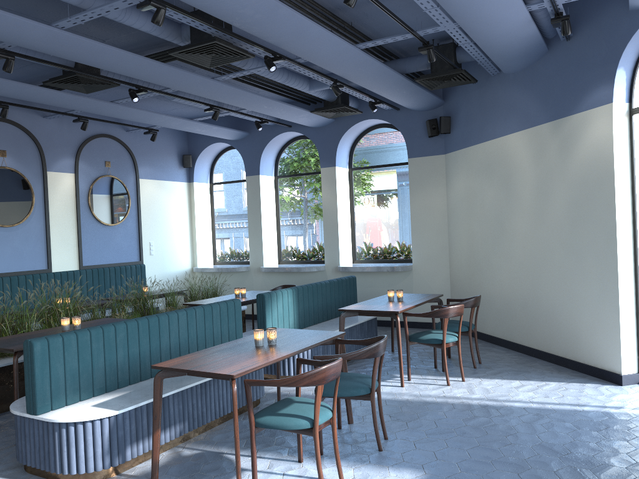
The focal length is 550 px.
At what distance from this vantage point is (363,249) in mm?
9710

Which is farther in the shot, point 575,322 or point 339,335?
point 575,322

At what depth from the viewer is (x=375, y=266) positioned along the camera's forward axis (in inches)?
344

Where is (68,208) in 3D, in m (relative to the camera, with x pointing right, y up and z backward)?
(-3.93, 0.48, -8.67)

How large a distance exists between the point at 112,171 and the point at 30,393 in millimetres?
6362

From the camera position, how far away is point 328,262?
374 inches

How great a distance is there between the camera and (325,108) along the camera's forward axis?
8401 mm

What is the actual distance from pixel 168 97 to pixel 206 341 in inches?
162

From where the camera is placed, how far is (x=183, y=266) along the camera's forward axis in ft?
35.4

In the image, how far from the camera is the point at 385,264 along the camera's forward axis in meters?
9.24

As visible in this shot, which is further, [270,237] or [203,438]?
[270,237]

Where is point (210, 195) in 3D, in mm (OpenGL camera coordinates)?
(-2241, 905, -11387)

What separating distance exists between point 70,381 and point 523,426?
3.39m

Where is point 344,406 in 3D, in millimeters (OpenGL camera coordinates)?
(222, -1506, -4975)

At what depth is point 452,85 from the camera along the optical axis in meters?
7.06

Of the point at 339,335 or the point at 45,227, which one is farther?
the point at 45,227

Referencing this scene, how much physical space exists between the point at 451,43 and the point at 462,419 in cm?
441

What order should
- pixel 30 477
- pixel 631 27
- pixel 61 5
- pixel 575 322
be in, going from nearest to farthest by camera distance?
1. pixel 30 477
2. pixel 631 27
3. pixel 61 5
4. pixel 575 322

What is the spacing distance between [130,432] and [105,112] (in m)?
5.29

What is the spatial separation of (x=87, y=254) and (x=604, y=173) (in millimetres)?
7489

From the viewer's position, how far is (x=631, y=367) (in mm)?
5283

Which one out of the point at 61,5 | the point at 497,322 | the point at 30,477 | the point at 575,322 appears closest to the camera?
the point at 30,477

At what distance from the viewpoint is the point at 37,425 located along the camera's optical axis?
370cm
